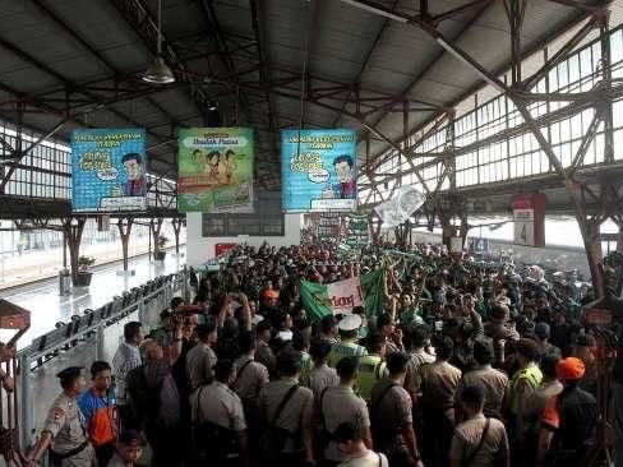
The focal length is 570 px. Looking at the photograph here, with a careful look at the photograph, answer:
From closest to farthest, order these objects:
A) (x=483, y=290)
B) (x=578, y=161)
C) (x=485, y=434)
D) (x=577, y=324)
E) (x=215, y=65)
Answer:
1. (x=485, y=434)
2. (x=577, y=324)
3. (x=578, y=161)
4. (x=483, y=290)
5. (x=215, y=65)

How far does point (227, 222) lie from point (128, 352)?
2445cm

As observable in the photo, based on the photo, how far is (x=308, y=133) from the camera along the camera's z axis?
12789 millimetres

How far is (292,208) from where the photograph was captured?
12.8 meters

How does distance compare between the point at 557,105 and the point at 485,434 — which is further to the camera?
the point at 557,105

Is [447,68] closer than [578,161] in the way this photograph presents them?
No

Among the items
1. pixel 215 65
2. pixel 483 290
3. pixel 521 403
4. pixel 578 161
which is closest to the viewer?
pixel 521 403

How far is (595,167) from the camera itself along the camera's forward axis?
29.5 feet

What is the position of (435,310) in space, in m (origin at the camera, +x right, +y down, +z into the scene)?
(1.90, 1.18, 8.65)

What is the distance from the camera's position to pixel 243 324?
6.90 m

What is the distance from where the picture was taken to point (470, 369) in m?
4.43

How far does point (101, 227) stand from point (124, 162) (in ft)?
47.6

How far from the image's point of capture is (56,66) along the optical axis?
12.9 meters

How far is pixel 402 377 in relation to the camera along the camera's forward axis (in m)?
4.17

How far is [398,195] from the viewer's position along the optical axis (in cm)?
1430

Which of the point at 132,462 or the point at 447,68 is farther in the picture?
the point at 447,68

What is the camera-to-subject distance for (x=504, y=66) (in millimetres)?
11441

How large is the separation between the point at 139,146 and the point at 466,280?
7358 mm

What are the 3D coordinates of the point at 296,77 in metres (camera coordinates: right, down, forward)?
(-0.37, -4.02, 14.70)

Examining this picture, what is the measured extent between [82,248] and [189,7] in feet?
159

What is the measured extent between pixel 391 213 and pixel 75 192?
721 cm

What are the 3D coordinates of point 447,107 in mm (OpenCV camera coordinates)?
(3730, -3446, 15558)

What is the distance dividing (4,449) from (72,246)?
22.7 meters
